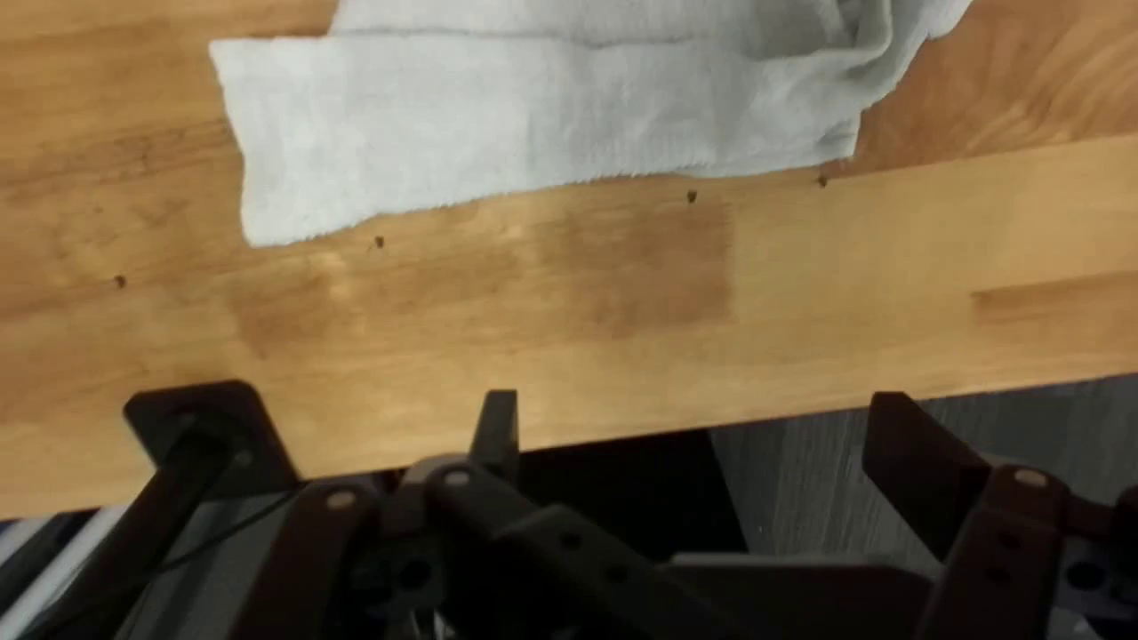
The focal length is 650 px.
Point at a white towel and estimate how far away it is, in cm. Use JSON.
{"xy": [460, 100], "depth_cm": 28.6}
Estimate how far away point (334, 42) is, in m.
0.27
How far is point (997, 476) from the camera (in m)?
0.12
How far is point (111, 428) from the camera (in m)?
0.39
